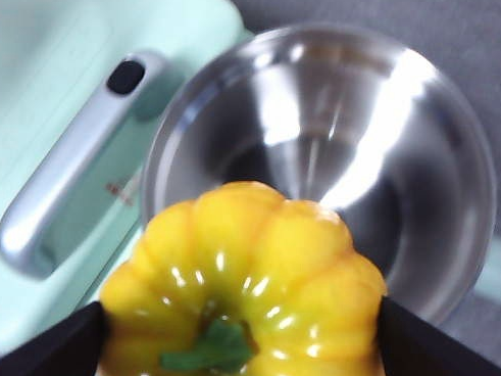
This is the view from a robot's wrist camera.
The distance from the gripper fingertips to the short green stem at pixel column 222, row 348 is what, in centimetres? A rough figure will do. Roughly 2cm.
